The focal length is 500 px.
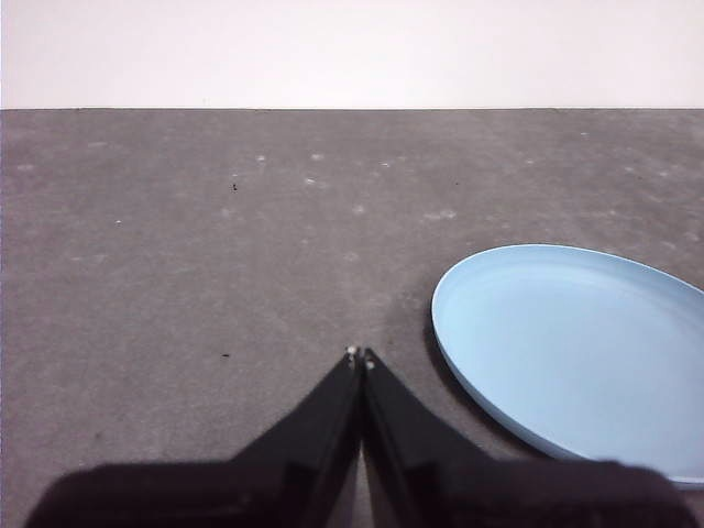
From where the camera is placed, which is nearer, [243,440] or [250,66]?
[243,440]

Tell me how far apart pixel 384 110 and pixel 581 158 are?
297 mm

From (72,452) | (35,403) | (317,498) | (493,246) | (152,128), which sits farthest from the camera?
(152,128)

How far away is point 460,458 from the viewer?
0.078 metres

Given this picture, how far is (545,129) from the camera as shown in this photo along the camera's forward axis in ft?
2.401

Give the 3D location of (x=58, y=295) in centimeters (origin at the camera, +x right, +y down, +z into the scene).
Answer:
(-20.4, 2.0, 34.0)

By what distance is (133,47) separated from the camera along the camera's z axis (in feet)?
2.201

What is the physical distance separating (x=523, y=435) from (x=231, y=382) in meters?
0.158

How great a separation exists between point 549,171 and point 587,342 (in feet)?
1.063

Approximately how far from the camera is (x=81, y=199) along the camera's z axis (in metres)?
0.461

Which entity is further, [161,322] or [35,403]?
[161,322]

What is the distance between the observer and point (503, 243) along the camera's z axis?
44.0cm

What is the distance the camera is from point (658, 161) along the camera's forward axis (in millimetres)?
642

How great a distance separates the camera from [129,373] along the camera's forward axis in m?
0.284

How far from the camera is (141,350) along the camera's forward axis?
0.984 feet

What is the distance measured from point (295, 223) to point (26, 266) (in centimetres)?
20.5

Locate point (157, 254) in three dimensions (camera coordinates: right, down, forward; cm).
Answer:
(-15.8, -0.8, 39.1)

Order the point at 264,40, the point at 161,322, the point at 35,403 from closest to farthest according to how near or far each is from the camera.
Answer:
the point at 35,403
the point at 161,322
the point at 264,40

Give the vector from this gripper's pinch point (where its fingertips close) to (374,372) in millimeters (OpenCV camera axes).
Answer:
(2, -5, -9)

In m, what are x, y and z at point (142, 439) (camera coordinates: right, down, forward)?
(-0.108, 0.086, 0.248)

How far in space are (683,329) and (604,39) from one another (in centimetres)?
62.6

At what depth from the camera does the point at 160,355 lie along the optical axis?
0.297 metres

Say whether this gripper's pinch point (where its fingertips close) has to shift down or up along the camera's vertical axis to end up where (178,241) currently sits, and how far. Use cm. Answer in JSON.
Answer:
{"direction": "up", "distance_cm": 4.9}

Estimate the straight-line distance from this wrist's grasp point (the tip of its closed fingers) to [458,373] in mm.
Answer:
158

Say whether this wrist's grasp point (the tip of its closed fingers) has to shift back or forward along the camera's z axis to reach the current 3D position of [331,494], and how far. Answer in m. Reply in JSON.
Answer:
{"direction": "back", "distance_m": 0.038}

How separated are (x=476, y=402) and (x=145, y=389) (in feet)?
0.588

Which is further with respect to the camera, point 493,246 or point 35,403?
point 493,246
